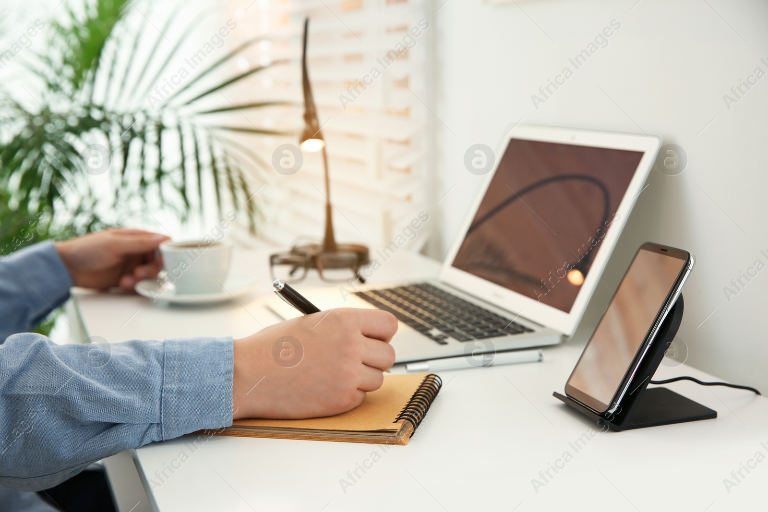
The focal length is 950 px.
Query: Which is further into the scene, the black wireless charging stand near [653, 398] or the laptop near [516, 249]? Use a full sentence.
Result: When the black wireless charging stand near [653, 398] and the laptop near [516, 249] are compared by camera distance, the farther is the laptop.
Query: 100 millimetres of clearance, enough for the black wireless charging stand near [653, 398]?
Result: yes
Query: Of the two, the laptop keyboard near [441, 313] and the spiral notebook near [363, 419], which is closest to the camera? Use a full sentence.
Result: Between the laptop keyboard near [441, 313] and the spiral notebook near [363, 419], the one closer to the camera is the spiral notebook.
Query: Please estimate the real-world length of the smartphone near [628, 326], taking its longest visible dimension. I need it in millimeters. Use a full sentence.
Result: The overall length of the smartphone near [628, 326] works out to 148 millimetres.
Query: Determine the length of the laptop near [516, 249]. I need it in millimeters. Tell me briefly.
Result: The length of the laptop near [516, 249] is about 362 millimetres.
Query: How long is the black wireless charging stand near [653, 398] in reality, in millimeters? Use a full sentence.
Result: The estimated length of the black wireless charging stand near [653, 398] is 118 millimetres.
